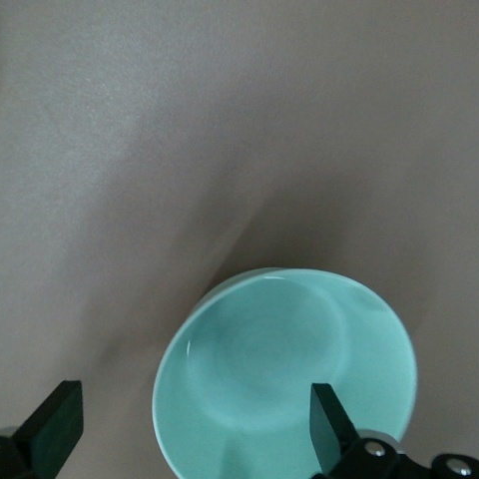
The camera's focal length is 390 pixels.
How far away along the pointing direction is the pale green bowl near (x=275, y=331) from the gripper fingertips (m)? 0.036
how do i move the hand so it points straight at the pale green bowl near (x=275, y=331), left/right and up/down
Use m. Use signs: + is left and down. -0.038, -0.014
